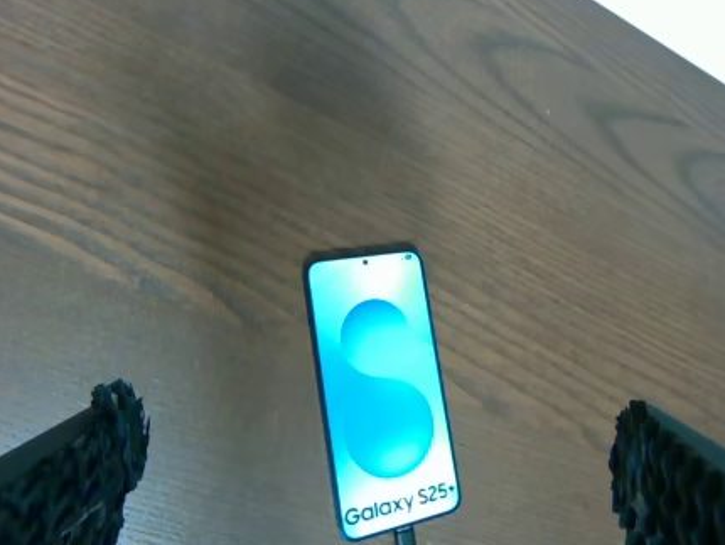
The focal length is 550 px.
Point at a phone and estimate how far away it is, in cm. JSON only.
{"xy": [365, 282], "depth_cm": 32.8}
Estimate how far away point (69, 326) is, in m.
0.28
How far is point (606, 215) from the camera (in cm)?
41.9
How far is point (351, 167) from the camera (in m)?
0.35
